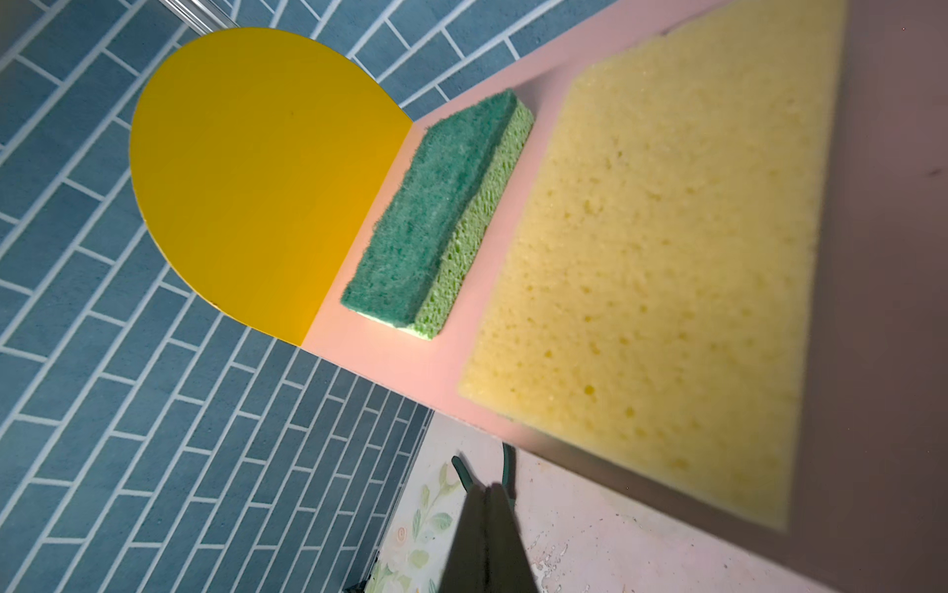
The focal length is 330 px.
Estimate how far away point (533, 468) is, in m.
0.531
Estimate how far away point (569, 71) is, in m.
0.166
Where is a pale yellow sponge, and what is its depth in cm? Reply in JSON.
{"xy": [640, 349], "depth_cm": 7.0}
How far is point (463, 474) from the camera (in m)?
0.597
